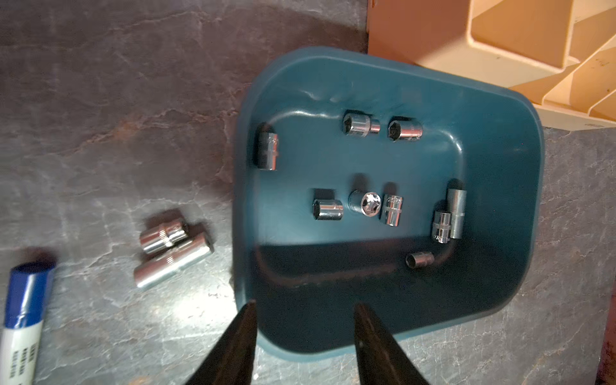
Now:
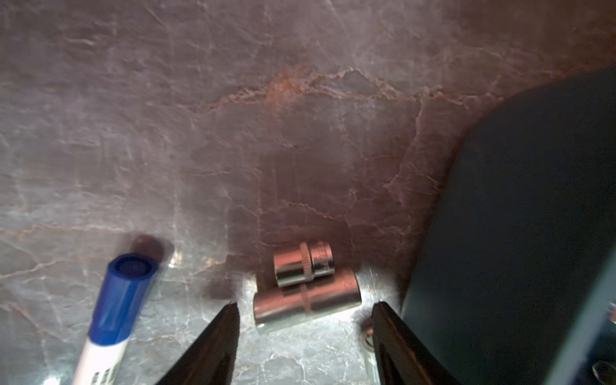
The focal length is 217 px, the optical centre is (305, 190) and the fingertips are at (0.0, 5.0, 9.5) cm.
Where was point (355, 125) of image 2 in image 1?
[183, 142]
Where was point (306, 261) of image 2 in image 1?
[163, 235]
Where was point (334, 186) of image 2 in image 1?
[180, 182]
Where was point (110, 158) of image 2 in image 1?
[2, 199]
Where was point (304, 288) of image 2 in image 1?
[170, 253]
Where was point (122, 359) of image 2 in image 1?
[38, 342]
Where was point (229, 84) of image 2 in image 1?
[85, 134]
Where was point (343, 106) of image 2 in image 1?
[170, 132]
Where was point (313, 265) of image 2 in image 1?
[169, 236]
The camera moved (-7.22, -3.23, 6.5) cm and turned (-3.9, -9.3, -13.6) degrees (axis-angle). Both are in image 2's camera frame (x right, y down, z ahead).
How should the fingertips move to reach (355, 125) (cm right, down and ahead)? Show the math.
Same point in image 1: (183, 142)
Lens distortion: small
Corrected for the turn = (183, 142) rotated by (3.9, 9.3, 13.6) degrees = (239, 108)
Shift in x = 239 - 355 = -116 px
Pixels from centre = 239 - 305 = -66 px
Depth = (focal length * move right - pixels from centre * move ahead) / shift = (217 * (-7.22) - (-66) * 6.5) / (-116) = (-1566.74 - (-429)) / (-116) = -1137.74 / (-116) = 9.8 cm
Right of the camera = (x - centre x) * depth / focal length = (355 - 305) * 9.8 / 217 = 2.3 cm
Down from the camera = (y - centre y) * depth / focal length = (125 - 190) * 9.8 / 217 = -2.9 cm
From the fingertips = (right, down, depth) - fingertips = (2.3, -2.9, 9.8) - (0.0, 5.0, 9.5) = (2.3, -7.9, 0.3) cm
Between the fingers? no
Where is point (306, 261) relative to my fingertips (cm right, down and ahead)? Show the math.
Same point in image 1: (163, 235)
Lens distortion: small
Corrected for the turn = (163, 235) rotated by (3.9, 9.3, 13.6) degrees = (205, 189)
Shift in x = 205 - 306 = -101 px
Pixels from centre = 205 - 305 = -100 px
Depth = (focal length * move right - pixels from centre * move ahead) / shift = (217 * (-7.22) - (-100) * 6.5) / (-101) = (-1566.74 - (-650)) / (-101) = -916.74 / (-101) = 9.1 cm
Right of the camera: about 0.1 cm
Down from the camera: about 2.8 cm
From the fingertips = (right, down, depth) - fingertips = (0.1, 2.8, 9.1) - (0.0, 5.0, 9.5) = (0.1, -2.2, -0.4) cm
Between the fingers? no
